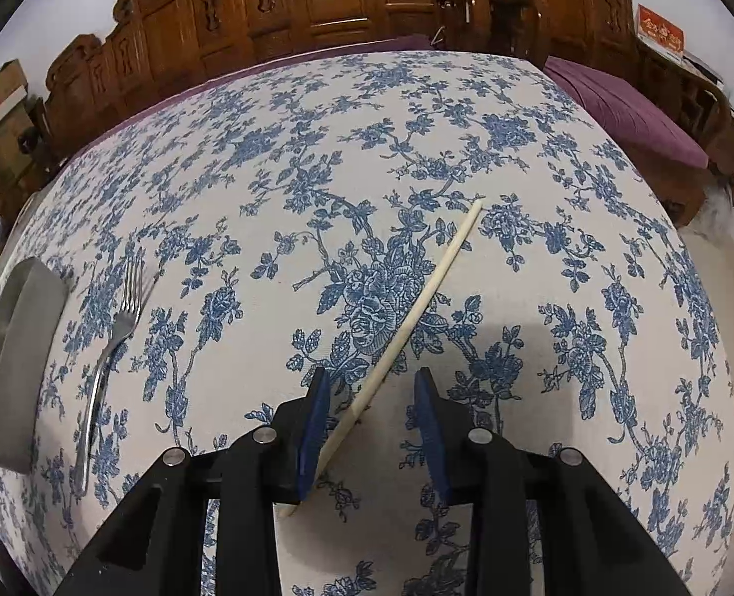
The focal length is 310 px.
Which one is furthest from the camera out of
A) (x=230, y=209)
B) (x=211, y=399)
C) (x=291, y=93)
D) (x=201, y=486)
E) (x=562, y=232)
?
(x=291, y=93)

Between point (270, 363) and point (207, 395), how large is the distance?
0.128 feet

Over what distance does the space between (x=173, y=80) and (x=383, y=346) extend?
140.1 centimetres

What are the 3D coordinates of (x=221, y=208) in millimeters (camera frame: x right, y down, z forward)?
(-109, -67, 206)

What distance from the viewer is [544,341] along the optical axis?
0.129 meters

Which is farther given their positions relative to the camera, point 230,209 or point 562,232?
point 230,209

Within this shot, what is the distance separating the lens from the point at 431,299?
5.84 inches

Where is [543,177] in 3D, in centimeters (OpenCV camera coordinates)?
(12.8, -8.9, 18.7)

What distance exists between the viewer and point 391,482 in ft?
0.355

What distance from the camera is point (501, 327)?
5.35 inches

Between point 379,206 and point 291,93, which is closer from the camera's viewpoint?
point 379,206

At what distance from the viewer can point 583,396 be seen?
112 mm

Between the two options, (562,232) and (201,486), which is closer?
(201,486)

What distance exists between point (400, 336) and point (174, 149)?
0.355 meters

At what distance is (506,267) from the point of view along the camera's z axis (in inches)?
6.01

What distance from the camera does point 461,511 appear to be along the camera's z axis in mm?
98

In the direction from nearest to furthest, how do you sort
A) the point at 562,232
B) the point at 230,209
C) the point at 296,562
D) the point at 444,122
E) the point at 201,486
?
the point at 201,486 → the point at 296,562 → the point at 562,232 → the point at 230,209 → the point at 444,122

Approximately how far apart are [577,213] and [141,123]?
2.318 feet

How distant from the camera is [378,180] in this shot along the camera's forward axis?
19.7cm

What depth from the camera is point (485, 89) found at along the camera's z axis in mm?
271

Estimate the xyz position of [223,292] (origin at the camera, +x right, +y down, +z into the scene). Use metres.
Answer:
(-0.083, -0.004, 0.166)

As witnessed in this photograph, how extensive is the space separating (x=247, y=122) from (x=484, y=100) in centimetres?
25.5

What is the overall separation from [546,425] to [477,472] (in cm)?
6.8
